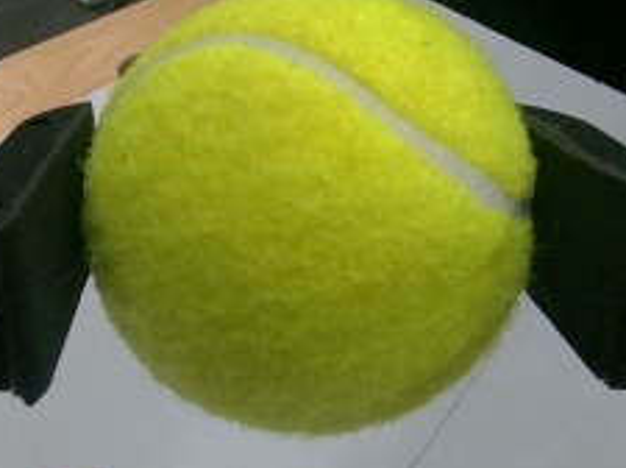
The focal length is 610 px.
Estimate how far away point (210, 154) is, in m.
0.080
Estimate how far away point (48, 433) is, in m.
0.257
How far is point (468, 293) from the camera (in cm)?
8.4
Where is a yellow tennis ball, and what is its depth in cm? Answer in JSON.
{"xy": [310, 204], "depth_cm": 7.7}
